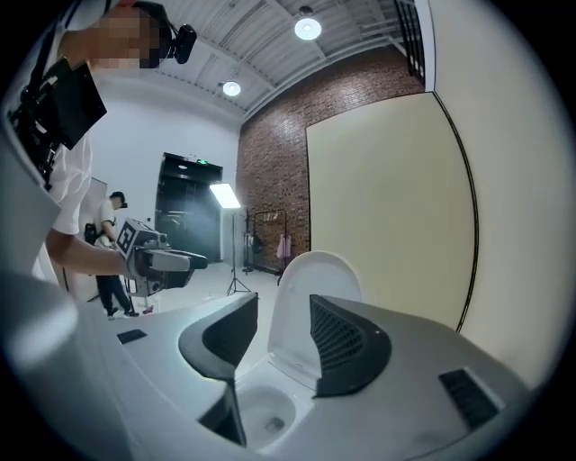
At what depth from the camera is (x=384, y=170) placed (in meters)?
0.560

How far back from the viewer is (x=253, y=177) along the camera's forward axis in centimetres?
387.2

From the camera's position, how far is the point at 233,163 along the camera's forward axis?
179.44 inches

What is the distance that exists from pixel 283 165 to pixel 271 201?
0.924 meters

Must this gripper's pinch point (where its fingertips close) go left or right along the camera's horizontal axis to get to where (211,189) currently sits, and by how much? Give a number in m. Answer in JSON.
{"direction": "left", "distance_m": 0.886}

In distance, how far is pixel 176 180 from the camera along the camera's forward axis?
3.245 metres

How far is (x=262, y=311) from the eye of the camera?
63.98 inches

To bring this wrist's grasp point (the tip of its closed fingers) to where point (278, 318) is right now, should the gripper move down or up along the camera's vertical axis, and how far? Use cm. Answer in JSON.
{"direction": "down", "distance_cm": 35.3}

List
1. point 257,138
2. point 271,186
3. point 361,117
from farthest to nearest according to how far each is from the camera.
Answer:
point 257,138 > point 271,186 > point 361,117

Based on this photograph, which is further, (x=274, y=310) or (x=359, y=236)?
(x=359, y=236)

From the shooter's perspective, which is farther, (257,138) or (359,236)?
(257,138)

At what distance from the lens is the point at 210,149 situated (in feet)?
12.653

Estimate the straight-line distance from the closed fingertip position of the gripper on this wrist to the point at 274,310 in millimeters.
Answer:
556

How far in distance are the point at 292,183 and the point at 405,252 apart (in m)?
2.676

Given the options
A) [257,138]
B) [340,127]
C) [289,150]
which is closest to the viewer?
[340,127]

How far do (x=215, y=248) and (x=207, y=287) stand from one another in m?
2.180

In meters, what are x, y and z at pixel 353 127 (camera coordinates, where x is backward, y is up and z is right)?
(-0.644, 0.593, 0.409)

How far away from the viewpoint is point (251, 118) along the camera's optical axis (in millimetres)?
4131

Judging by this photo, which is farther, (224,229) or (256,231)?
(224,229)

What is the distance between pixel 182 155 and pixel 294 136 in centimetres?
330.3

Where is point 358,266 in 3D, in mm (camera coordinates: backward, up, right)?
(-652, -200, 394)

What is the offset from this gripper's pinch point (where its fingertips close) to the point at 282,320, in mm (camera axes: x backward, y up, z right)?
(-440, -361, 0)

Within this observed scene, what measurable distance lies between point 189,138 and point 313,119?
3.709m

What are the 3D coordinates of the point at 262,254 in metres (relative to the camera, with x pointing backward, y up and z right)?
(-3.549, -0.693, -0.567)

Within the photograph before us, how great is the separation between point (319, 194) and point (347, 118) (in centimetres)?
52.3

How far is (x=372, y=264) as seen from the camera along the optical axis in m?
0.607

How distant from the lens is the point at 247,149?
4157 mm
